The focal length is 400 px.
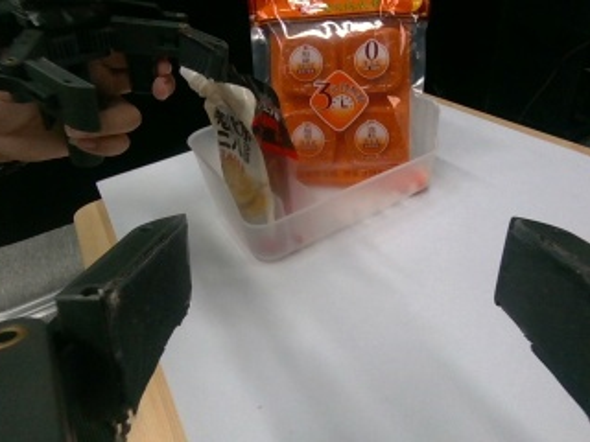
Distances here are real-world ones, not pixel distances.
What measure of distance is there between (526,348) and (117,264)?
29.3 centimetres

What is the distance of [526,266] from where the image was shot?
3.07 inches

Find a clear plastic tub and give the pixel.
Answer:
[347, 216]

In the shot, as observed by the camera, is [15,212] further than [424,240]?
Yes

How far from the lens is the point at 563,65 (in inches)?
52.58

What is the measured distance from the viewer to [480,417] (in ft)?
0.794

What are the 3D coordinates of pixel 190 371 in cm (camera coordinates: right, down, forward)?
(-7.6, 11.1, 29.6)

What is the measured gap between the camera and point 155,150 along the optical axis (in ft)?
4.198

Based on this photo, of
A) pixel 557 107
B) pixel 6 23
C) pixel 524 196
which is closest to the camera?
pixel 6 23

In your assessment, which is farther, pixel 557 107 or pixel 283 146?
pixel 557 107

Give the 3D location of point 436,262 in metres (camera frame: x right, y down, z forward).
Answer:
(0.124, 0.036, 0.350)

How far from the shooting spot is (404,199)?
429mm

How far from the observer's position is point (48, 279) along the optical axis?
1.394 m

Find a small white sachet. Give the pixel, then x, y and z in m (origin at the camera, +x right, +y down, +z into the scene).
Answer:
[242, 161], at (-0.044, -0.051, 0.341)

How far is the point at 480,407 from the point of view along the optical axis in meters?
0.246

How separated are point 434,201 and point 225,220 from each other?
8.81 inches

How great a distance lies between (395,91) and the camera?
41.5cm

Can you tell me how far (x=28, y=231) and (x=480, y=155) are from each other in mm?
1414

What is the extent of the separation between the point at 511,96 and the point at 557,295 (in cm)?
165.4
